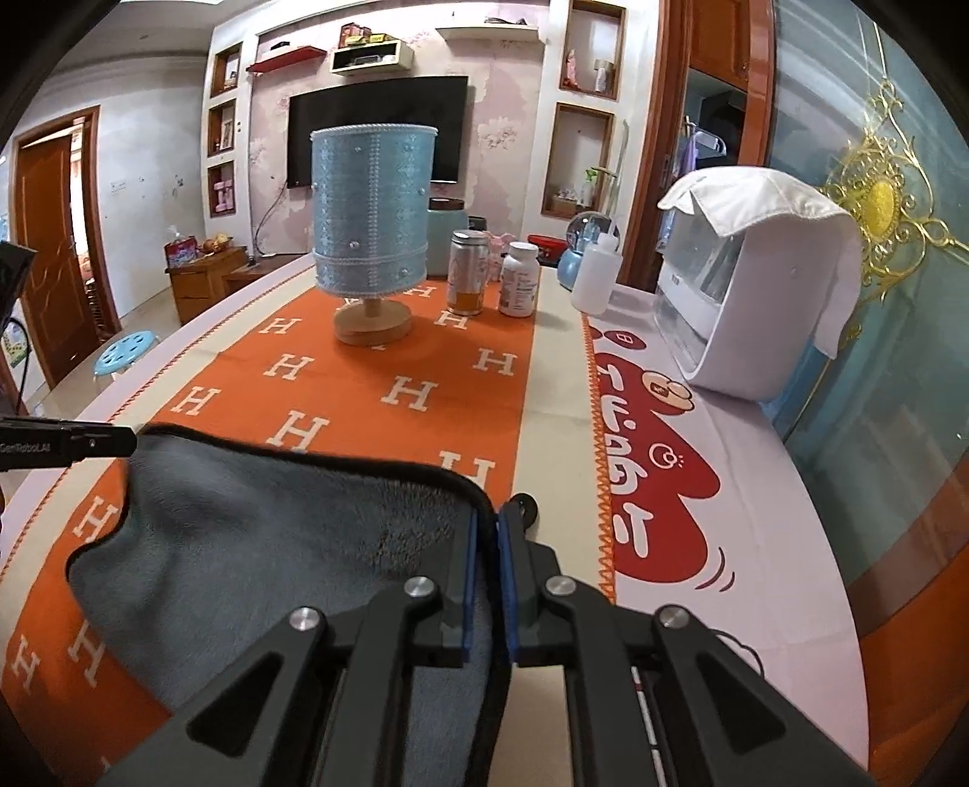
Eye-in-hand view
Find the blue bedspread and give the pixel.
not in view
Point to a can.
(467, 273)
